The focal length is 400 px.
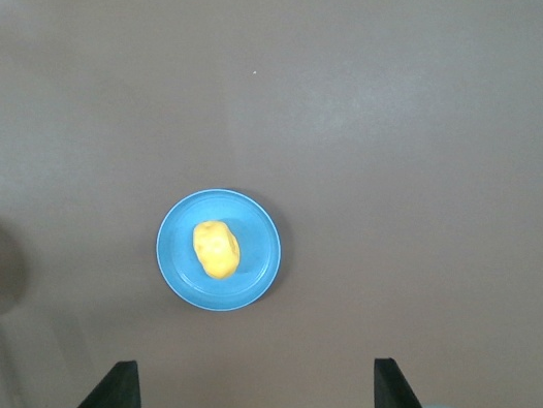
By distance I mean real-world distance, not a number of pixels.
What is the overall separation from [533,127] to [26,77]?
0.791 m

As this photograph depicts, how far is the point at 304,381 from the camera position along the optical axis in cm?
67.0

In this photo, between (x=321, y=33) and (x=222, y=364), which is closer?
(x=321, y=33)

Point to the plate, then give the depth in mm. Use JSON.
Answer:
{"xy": [260, 264], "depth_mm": 638}

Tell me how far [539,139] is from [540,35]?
0.503 feet

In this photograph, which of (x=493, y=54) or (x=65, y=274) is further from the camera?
(x=65, y=274)

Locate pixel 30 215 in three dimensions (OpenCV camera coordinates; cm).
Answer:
(-39.7, 1.9, 66.5)

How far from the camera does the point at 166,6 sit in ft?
2.019

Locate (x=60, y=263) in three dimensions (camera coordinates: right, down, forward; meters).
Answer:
(-0.353, 0.101, 0.672)

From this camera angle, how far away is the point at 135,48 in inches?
24.60

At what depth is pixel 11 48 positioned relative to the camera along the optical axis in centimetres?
63.5

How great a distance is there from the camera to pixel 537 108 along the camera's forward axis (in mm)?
601

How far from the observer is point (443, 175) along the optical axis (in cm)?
62.0

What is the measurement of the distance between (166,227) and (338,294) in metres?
0.297

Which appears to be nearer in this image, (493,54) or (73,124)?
(493,54)

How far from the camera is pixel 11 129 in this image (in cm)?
65.0

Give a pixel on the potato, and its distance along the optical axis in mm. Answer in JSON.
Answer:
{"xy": [217, 249], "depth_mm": 588}

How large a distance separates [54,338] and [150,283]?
20.1 cm

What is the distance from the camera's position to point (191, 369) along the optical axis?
2.227 ft
